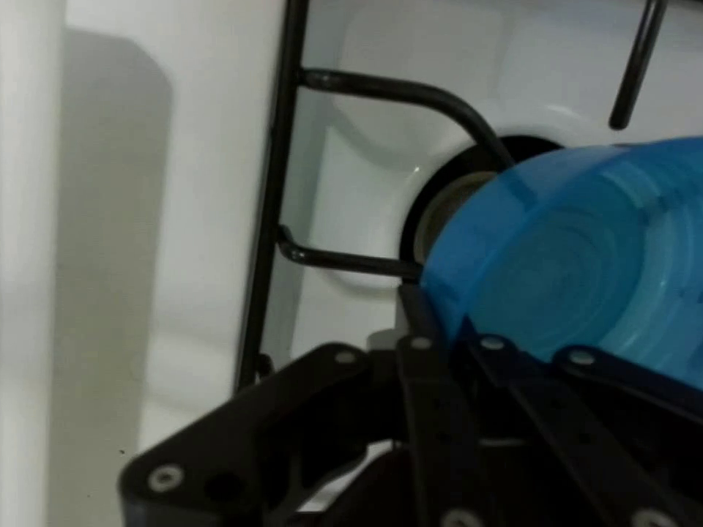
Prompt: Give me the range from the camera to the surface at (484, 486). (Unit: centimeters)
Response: The camera is 7.6 centimeters from the surface at (484, 486).

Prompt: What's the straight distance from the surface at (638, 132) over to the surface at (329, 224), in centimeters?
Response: Somewhere around 14.5 centimeters.

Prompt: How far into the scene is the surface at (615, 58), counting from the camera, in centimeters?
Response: 23.2 centimeters or so.

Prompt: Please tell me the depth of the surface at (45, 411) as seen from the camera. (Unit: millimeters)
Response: It's roughly 168 millimeters from the lens.

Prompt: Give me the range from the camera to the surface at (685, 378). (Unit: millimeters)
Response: About 199 millimeters.

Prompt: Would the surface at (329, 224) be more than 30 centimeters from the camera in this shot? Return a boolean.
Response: False

